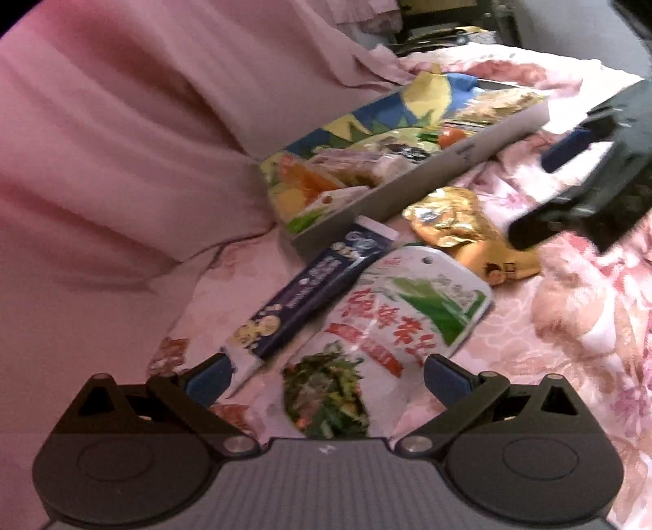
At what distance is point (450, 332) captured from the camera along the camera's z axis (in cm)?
16.5

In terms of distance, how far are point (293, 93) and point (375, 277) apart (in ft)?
1.404

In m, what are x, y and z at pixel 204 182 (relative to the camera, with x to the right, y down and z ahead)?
(-0.174, -0.143, 0.385)

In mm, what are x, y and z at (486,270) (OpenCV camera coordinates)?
(104, -8, 179)

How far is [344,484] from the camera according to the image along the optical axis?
0.158ft

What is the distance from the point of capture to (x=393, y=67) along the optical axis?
471 millimetres

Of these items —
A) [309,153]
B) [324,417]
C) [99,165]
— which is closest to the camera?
[324,417]

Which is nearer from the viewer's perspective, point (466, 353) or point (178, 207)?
point (466, 353)

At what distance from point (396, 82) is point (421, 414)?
56.2 cm

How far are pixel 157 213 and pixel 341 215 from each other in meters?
0.230

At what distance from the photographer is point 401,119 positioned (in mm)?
408

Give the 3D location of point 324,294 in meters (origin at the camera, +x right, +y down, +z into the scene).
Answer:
(-0.003, 0.009, 0.219)

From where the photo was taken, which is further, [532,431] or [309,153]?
[309,153]

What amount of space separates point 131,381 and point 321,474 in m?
0.259

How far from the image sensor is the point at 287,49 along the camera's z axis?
408mm

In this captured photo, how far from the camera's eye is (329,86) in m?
0.474

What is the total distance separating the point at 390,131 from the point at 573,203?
1.125ft

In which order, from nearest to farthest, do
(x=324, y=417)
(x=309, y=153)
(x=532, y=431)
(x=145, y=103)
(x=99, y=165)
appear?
1. (x=532, y=431)
2. (x=324, y=417)
3. (x=99, y=165)
4. (x=145, y=103)
5. (x=309, y=153)

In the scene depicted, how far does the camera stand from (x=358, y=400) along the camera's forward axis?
14.9cm

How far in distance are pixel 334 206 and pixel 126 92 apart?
334mm

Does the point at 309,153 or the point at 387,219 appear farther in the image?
the point at 309,153

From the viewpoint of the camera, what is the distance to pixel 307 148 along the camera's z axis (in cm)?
43.5

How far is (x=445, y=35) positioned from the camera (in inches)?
19.19
